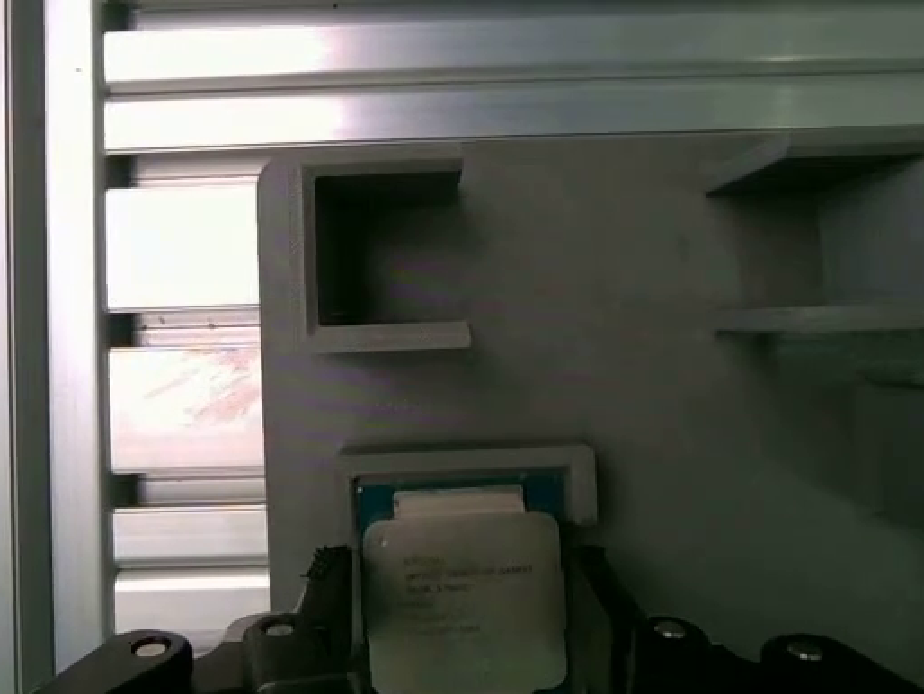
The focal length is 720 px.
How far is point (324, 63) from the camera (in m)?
0.180
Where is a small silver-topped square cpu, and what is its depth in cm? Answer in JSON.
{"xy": [464, 603], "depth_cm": 15.1}
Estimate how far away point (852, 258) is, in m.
0.157
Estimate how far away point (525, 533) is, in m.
0.152
